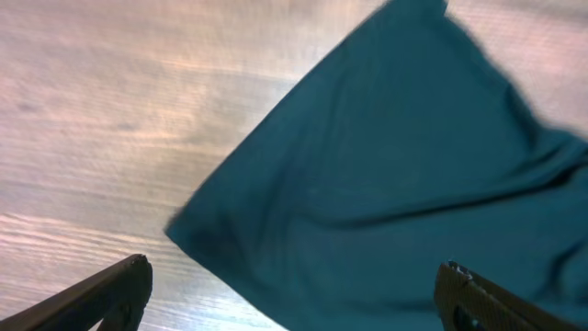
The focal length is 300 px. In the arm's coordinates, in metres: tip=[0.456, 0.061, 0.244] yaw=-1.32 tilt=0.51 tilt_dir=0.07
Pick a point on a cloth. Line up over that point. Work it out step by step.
Cloth: pixel (399, 173)
Where the gripper would land: (272, 204)
Offset right in the picture ≈ 0.155 m
Offset up in the picture ≈ 0.038 m
Picture right, in the arm's axes = (cos(yaw), sin(yaw)) = (cos(-1.32), sin(-1.32)) = (0.248, -0.969)
Picture up, in the arm's axes = (-sin(yaw), cos(yaw)) = (0.969, 0.248)
Move = offset right * picture right + offset up * picture up = 0.155 * (0.248, -0.969) + 0.038 * (0.969, 0.248) = (0.075, -0.141) m
New position = tip + move = (0.456, 0.061) + (0.075, -0.141) = (0.531, -0.080) m
Length of the move = sqrt(0.075^2 + (-0.141)^2) = 0.160 m
Already lined up (within 0.02 m)? 0.160 >= 0.02, so no
